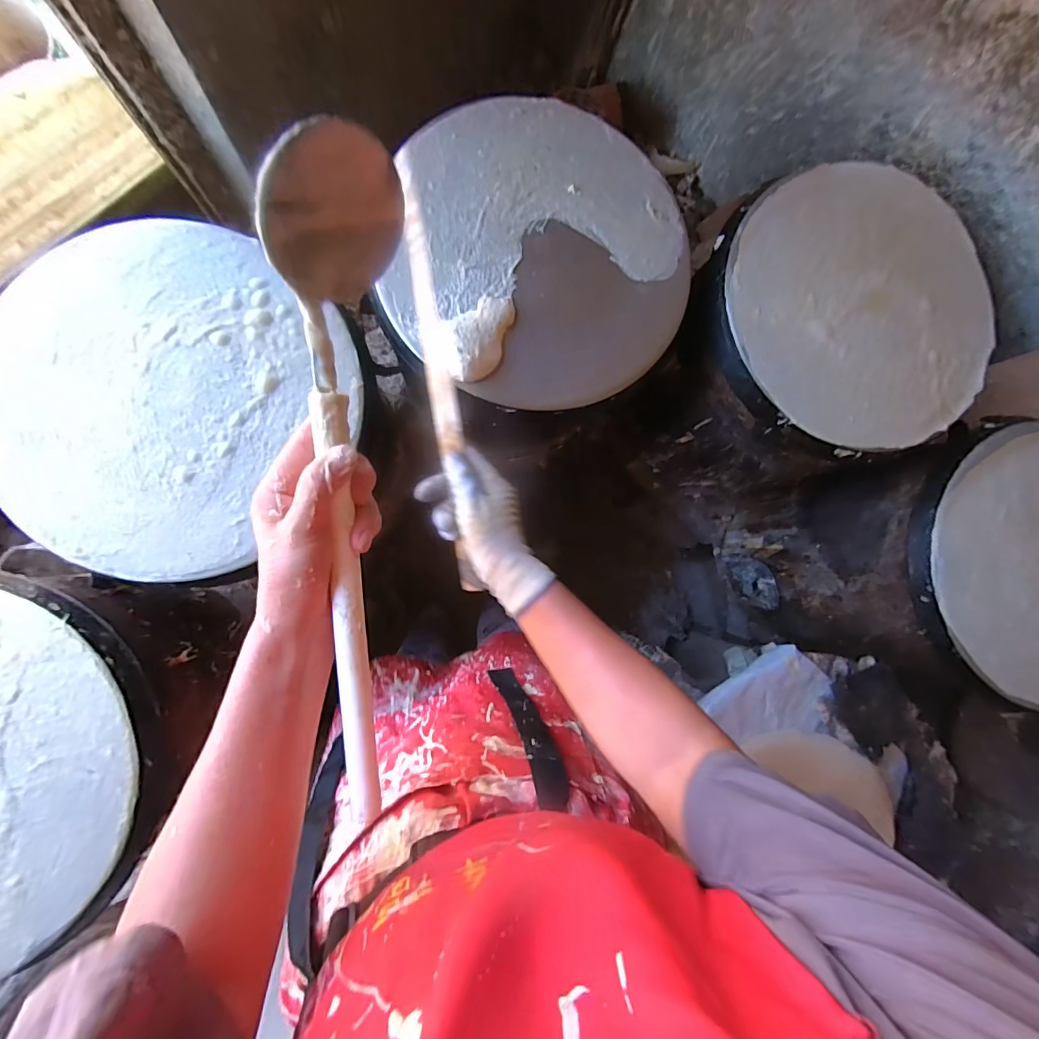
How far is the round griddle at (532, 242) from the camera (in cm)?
51.3
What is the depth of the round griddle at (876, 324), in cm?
57.3
